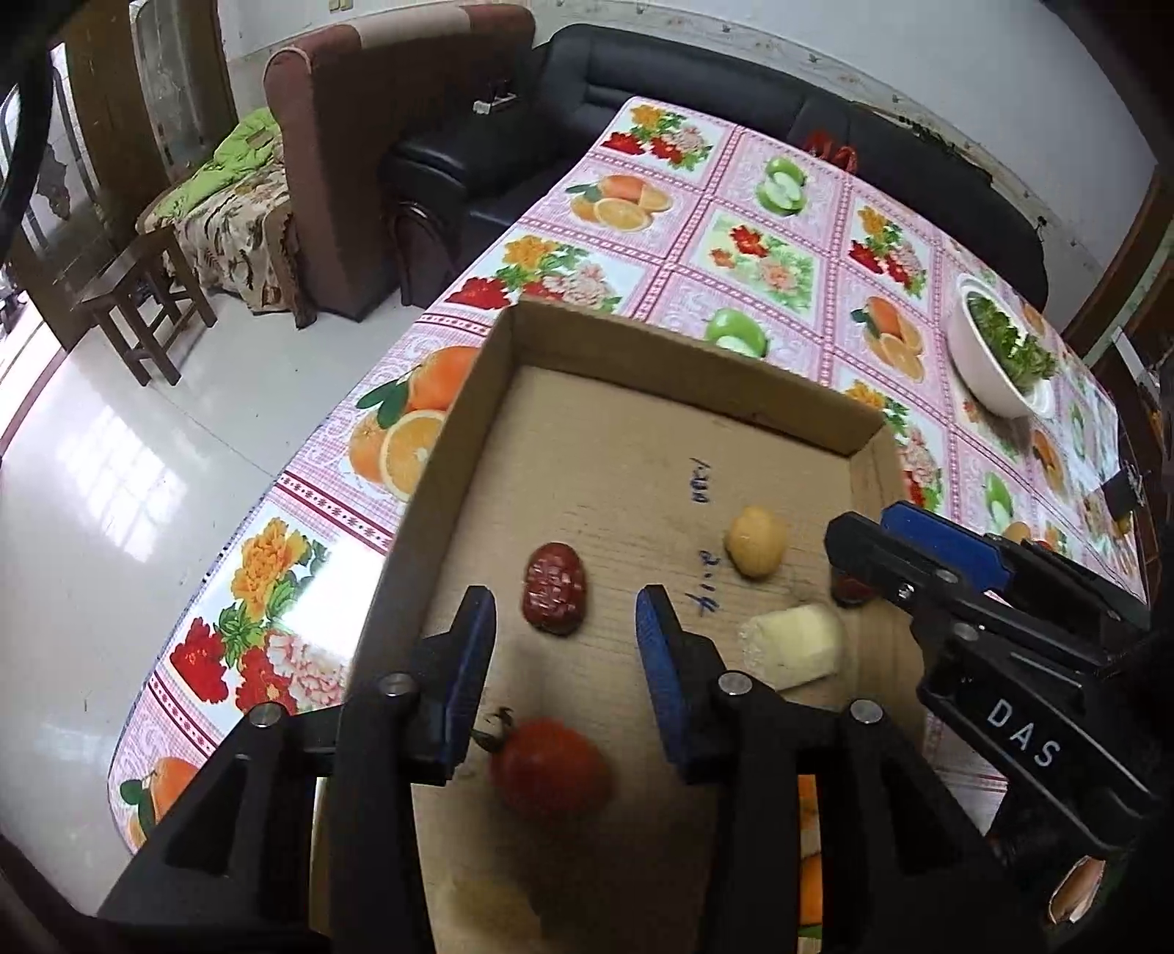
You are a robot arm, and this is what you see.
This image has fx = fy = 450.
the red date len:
3.3 cm
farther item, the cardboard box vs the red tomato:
The cardboard box
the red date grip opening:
2.2 cm
